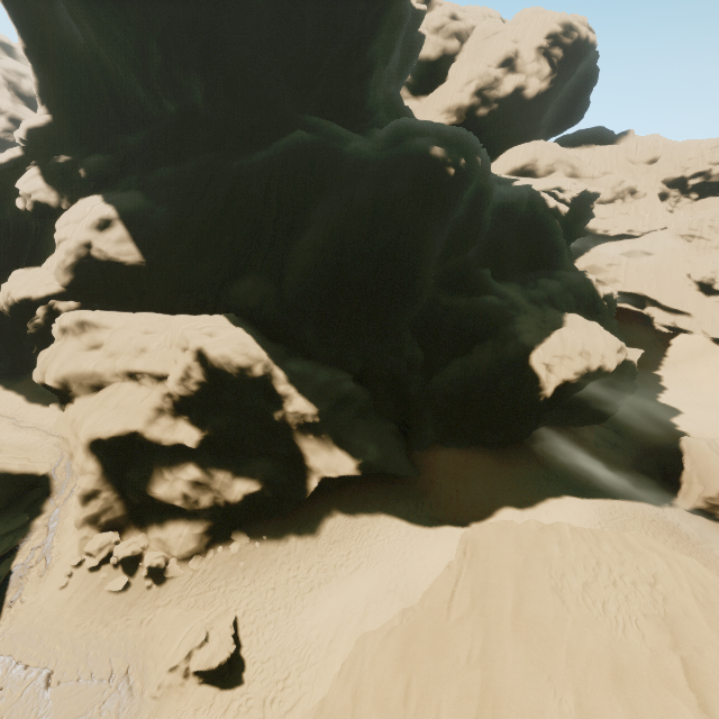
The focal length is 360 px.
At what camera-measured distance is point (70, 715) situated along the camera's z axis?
1515 cm

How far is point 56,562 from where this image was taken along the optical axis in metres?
20.2

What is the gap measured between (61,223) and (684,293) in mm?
78979

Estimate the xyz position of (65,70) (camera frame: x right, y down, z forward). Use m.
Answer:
(-27.22, -26.81, 33.31)

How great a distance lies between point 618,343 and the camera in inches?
1168

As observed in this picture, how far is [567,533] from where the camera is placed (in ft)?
43.8

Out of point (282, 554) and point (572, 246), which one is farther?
point (572, 246)

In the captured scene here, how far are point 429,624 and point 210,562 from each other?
49.6 feet

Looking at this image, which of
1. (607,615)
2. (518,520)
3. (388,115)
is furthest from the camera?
(388,115)

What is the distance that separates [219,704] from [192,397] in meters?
15.8

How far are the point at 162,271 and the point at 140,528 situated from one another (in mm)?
21525

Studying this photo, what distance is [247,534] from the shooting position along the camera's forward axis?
23.3 meters

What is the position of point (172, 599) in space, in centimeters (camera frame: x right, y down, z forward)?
(-1020, 1308, 1961)

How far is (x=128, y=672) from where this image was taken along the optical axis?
16.6 metres

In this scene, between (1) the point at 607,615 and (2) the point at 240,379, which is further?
(2) the point at 240,379

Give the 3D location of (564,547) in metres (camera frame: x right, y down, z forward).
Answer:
(6.96, 6.39, 12.21)

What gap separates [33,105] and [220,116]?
76675 mm

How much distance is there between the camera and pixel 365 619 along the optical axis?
63.6 ft

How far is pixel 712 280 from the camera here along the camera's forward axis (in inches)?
2013

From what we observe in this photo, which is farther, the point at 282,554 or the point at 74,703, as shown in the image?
the point at 282,554

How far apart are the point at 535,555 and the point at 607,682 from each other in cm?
343

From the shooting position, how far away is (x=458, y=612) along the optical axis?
38.3ft

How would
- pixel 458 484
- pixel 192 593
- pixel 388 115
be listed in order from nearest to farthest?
1. pixel 192 593
2. pixel 458 484
3. pixel 388 115
